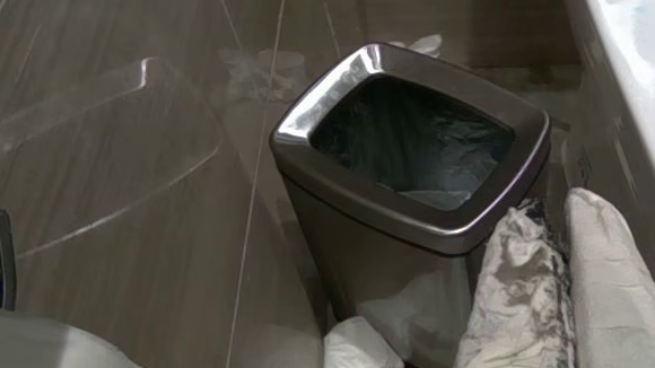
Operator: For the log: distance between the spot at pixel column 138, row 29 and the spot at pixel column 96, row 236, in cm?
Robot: Best guess: 14.6 cm.
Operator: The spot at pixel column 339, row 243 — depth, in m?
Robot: It's 0.717 m away.
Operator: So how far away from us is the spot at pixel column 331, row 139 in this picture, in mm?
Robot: 743 mm or so.
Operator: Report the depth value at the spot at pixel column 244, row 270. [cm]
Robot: Its depth is about 64.8 cm.
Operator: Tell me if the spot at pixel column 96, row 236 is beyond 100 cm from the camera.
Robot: no
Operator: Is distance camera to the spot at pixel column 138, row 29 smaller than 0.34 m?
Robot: no
